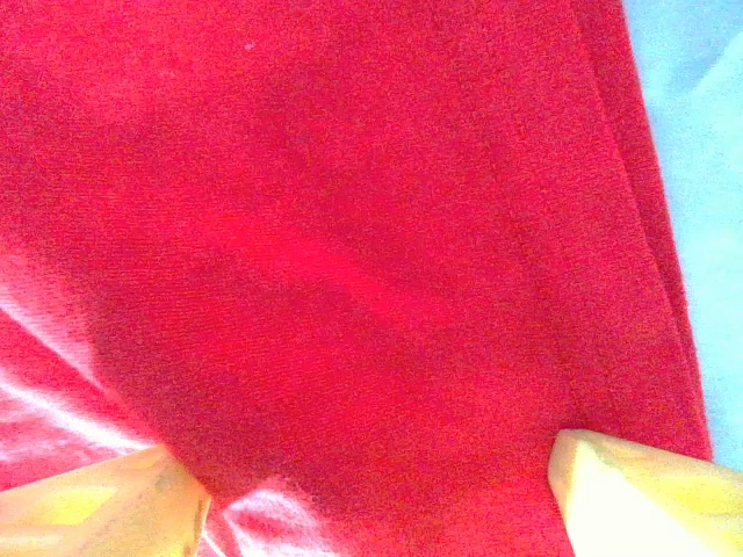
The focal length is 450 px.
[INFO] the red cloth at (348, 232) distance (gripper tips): 4.7 centimetres
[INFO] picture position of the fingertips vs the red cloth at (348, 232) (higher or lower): lower
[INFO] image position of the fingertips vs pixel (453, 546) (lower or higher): higher
